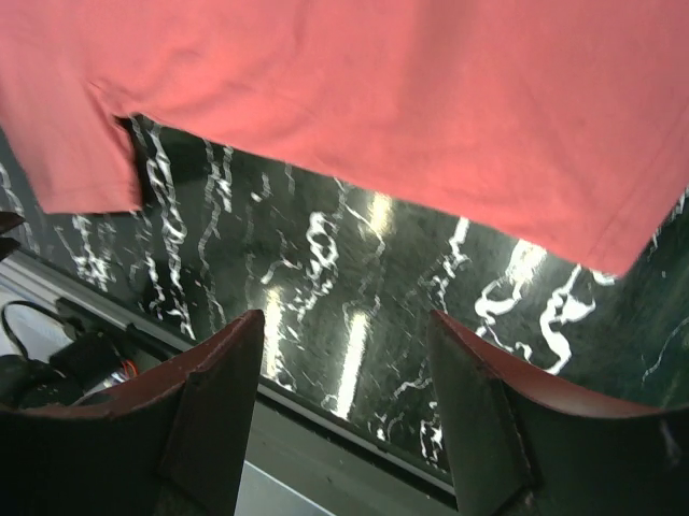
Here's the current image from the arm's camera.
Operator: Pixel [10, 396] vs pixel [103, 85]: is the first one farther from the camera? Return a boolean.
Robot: true
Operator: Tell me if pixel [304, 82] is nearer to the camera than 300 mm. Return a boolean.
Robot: true
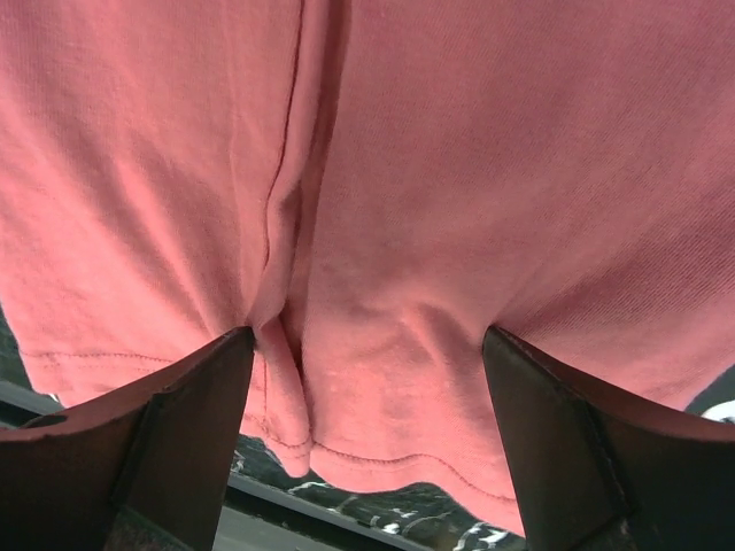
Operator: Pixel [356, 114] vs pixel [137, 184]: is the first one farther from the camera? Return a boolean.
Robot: false
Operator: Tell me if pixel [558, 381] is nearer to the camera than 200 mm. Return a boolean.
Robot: true
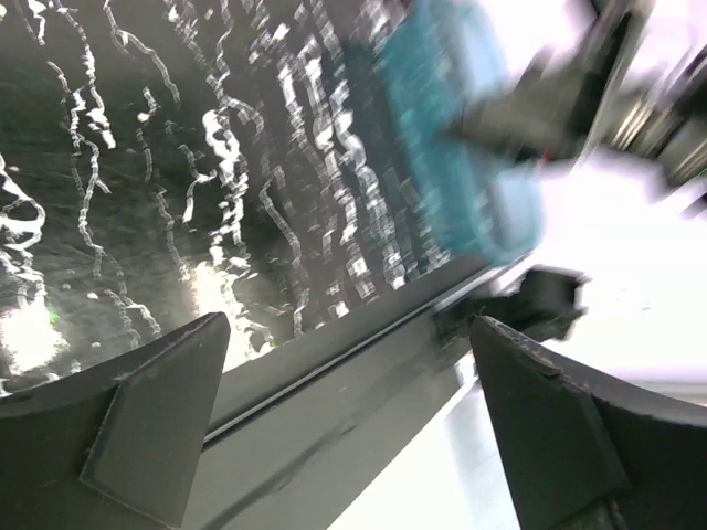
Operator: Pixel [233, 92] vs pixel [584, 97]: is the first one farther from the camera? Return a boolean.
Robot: true
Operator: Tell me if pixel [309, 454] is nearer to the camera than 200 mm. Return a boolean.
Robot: false
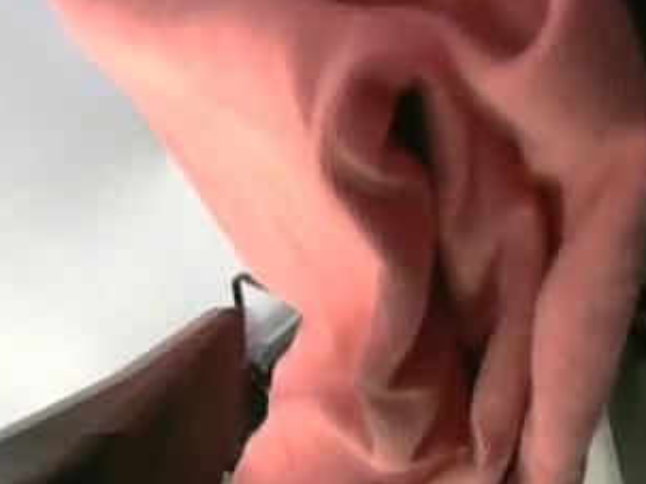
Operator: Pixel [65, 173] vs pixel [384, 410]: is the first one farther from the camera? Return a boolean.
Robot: true
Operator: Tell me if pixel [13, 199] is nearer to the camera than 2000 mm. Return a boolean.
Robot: true
